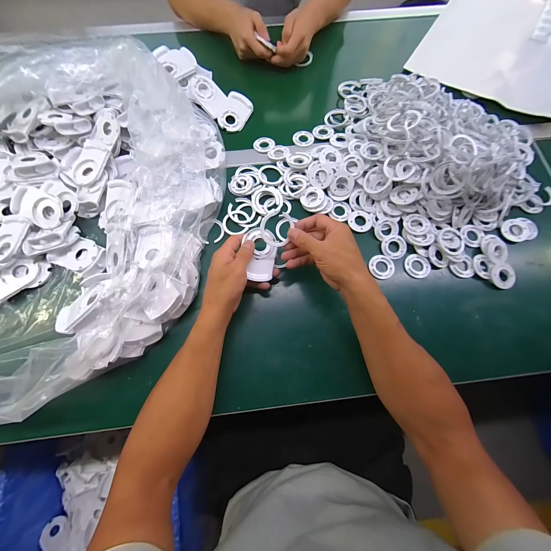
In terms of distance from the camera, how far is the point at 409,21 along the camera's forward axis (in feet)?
1.977

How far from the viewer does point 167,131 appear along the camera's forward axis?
387mm

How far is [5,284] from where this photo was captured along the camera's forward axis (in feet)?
1.286

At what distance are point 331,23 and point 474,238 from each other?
0.641 meters

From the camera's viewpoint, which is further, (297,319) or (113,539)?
(297,319)

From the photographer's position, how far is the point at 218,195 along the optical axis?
0.426 m

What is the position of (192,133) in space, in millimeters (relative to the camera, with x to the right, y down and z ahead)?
(-148, -254, 419)

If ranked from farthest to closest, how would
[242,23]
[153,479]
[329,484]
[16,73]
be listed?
1. [242,23]
2. [16,73]
3. [329,484]
4. [153,479]

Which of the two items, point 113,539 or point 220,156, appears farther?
point 220,156

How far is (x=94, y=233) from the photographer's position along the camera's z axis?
43.2cm

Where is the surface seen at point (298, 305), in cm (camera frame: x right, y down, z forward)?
(3.9, 5.0, 39.8)

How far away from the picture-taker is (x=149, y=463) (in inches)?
10.71

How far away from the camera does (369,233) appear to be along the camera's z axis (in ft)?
1.435

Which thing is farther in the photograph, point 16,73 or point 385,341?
point 16,73

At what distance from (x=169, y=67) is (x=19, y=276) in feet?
1.609

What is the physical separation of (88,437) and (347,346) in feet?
2.577

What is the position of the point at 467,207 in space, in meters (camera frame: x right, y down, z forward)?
(0.340, -0.121, 0.415)

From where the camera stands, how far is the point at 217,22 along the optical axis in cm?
54.9

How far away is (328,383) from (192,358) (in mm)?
205

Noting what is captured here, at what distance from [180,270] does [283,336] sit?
0.640ft

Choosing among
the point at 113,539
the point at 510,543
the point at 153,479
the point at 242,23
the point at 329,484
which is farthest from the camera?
the point at 242,23

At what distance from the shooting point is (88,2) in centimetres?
126.8

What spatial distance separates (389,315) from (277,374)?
0.620ft
